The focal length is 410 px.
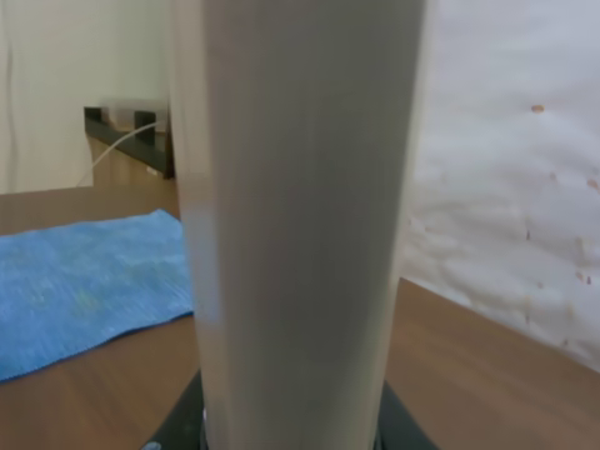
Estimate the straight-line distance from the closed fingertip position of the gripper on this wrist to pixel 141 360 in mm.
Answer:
307

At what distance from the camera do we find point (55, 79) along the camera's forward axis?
4.542ft

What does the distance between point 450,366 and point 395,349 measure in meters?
0.055

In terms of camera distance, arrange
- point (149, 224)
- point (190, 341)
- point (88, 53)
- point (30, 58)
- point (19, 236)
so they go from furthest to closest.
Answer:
1. point (88, 53)
2. point (30, 58)
3. point (149, 224)
4. point (19, 236)
5. point (190, 341)

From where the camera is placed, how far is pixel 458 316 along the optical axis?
504mm

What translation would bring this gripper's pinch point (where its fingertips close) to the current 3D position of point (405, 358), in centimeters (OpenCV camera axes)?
(10.9, 10.2, 31.5)

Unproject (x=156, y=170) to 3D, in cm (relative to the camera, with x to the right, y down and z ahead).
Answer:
(-40.6, -15.4, 114.8)

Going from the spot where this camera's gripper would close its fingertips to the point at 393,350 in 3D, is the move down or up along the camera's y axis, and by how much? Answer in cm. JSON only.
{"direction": "down", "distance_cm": 9.8}

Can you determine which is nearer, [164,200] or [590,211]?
[590,211]

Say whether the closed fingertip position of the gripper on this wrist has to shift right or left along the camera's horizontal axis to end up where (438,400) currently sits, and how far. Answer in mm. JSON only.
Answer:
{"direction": "right", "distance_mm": 125}

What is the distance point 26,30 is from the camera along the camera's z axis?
4.229ft

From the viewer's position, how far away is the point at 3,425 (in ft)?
0.913

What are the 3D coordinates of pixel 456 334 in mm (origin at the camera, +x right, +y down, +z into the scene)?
(177, 124, 468)

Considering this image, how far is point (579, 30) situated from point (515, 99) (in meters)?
0.082

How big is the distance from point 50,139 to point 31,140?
0.059m

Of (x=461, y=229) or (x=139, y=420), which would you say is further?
(x=461, y=229)

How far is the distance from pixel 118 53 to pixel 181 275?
131.4cm

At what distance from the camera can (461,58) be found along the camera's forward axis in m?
0.508

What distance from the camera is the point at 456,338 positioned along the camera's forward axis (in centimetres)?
46.0

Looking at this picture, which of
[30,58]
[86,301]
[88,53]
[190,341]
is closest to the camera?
[190,341]

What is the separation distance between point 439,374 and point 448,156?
0.887ft

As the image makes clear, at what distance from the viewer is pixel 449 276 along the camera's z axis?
21.38 inches

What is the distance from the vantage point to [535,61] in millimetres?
453

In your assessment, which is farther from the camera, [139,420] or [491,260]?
[491,260]

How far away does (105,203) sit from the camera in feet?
2.348

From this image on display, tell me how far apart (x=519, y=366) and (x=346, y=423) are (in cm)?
43.9

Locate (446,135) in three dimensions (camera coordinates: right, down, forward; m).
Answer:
(0.186, -0.113, 0.528)
